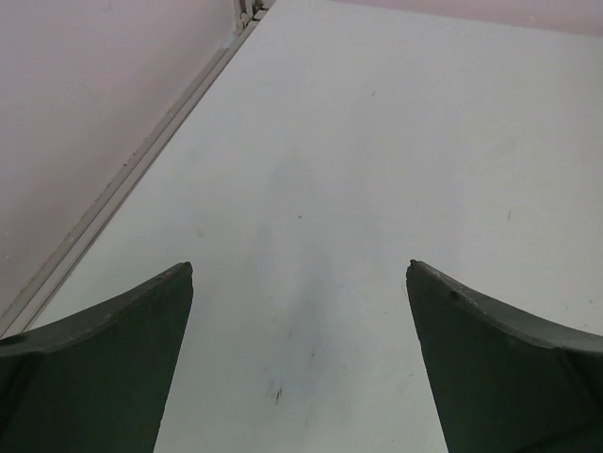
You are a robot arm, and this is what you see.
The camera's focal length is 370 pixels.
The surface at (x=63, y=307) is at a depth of 25 centimetres.
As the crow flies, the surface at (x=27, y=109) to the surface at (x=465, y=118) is 37 centimetres.
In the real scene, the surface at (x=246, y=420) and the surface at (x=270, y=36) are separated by 40 centimetres, point to point.
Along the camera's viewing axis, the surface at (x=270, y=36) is 43 centimetres out.
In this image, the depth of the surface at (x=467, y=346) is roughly 10 centimetres.
